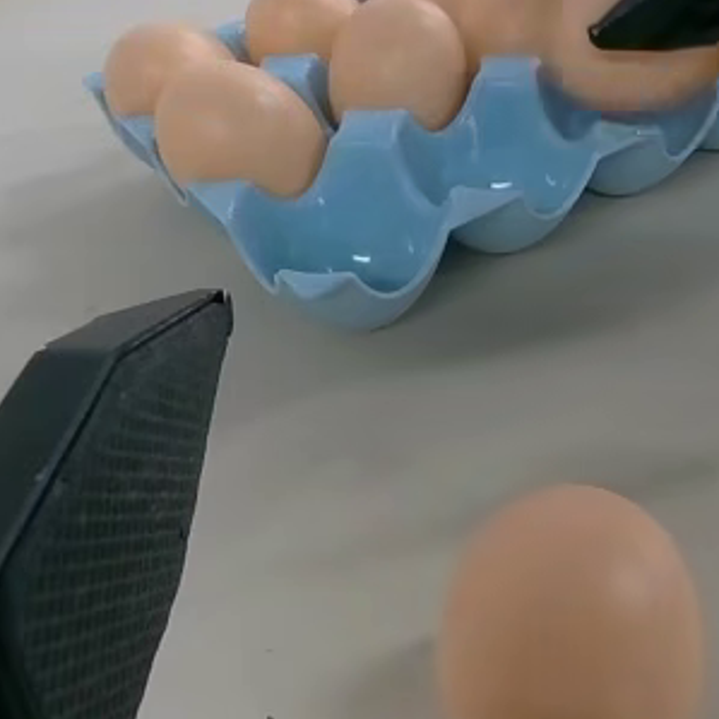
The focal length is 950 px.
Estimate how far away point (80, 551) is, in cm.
6.7
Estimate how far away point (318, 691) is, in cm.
14.2
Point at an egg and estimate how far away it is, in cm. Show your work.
Pixel: (573, 626)
Opposite edges: (436, 656), (703, 656)
Size in pixels = 703 - 436 = 267 px
True size ≈ 3.8 cm
Distance = focal length × true size / size in pixels = 950 × 3.8 / 267 = 13.5 cm
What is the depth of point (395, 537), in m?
0.17
